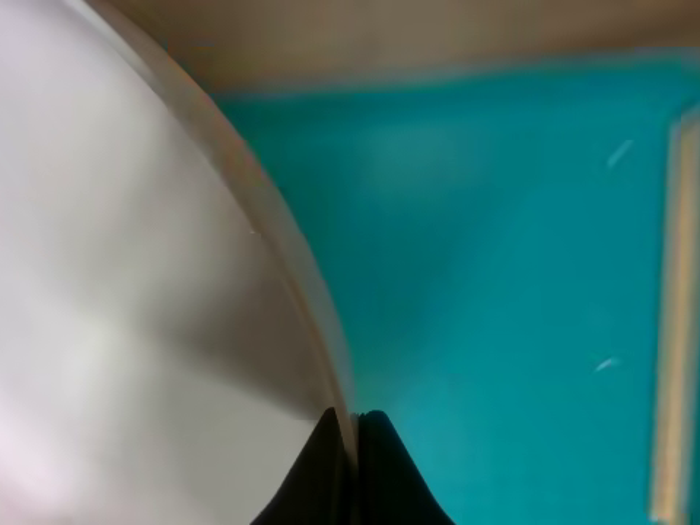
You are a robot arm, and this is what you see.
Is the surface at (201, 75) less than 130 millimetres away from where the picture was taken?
Nope.
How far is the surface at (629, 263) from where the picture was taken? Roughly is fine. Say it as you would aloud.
Two hundred fifty-eight millimetres.
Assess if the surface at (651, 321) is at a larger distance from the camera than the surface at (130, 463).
Yep.
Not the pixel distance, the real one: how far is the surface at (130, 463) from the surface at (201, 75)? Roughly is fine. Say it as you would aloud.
One hundred eighty-three millimetres.
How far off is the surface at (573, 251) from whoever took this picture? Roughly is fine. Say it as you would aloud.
Two hundred fifty-six millimetres.
